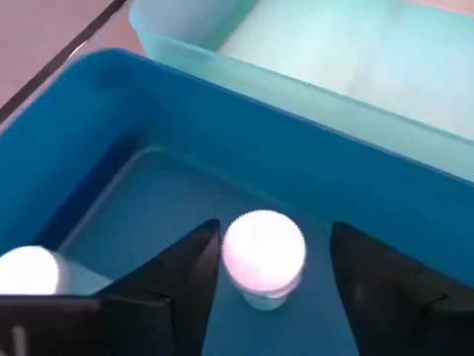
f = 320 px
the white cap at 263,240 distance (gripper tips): 9 mm.
